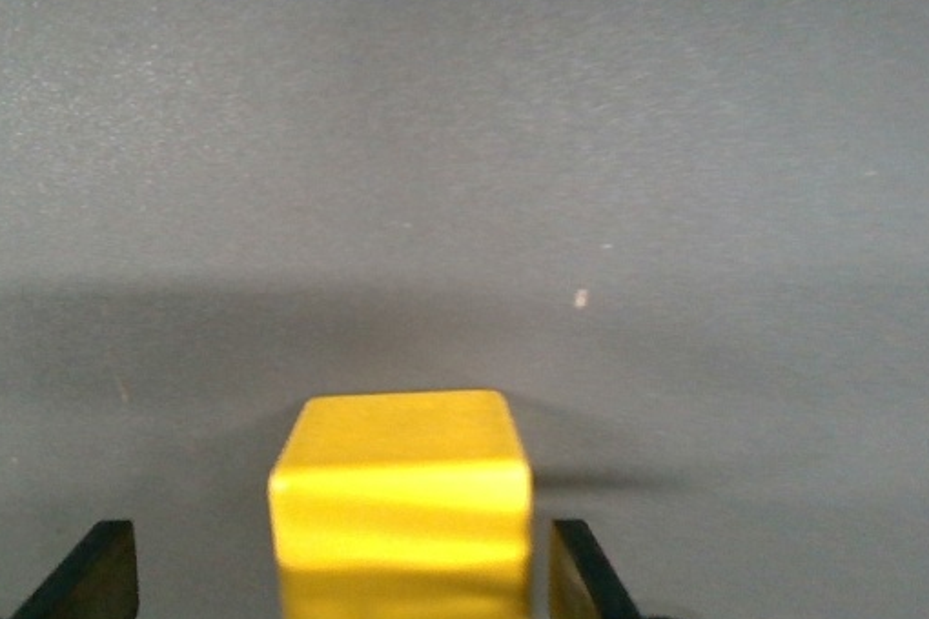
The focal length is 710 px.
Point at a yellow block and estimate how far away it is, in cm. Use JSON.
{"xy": [399, 492], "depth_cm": 12.9}
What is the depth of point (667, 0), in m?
0.164
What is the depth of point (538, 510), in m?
0.183
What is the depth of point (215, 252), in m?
0.178
